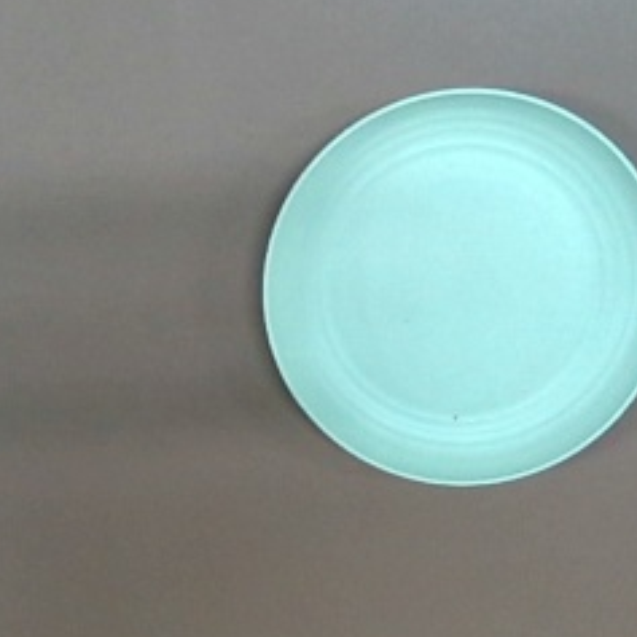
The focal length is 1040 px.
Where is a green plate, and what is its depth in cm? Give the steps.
Position in the image: (469, 275)
Opposite edges: (467, 90), (467, 482)
Size in pixels = 482 - 90 = 392 px
True size ≈ 22.3 cm
Depth = focal length * true size / size in pixels = 1040 * 22.3 / 392 = 59.2 cm
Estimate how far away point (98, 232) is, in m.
0.603
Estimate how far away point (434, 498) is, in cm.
64.4
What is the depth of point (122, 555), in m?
0.678
